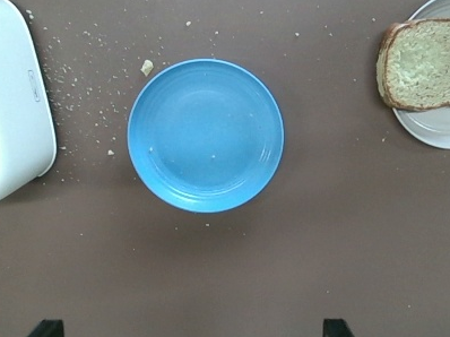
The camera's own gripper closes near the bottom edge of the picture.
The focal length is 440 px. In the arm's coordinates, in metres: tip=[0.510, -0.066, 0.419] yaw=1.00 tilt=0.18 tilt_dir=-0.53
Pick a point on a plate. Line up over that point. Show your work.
Plate: pixel (205, 119)
Spot straight below the gripper: (211, 124)
Offset right in the image: about -0.008 m
Offset up in the image: about 0.007 m
Image right, in the arm's axes = (cos(yaw), sin(yaw)) = (cos(1.00), sin(1.00)) = (0.540, 0.841)
Image up, in the arm's axes = (-sin(yaw), cos(yaw)) = (-0.841, 0.540)
Move = offset right * image right + offset up * image up = -0.008 * (0.540, 0.841) + 0.007 * (-0.841, 0.540) = (-0.010, -0.003) m
Goal = tip + move = (0.510, -0.066) + (-0.010, -0.003) = (0.500, -0.069) m
Distance to move = sqrt((-0.010)^2 + (-0.003)^2) = 0.010 m
Lined up to begin with (within 0.02 m)? 0.010 < 0.02, so yes
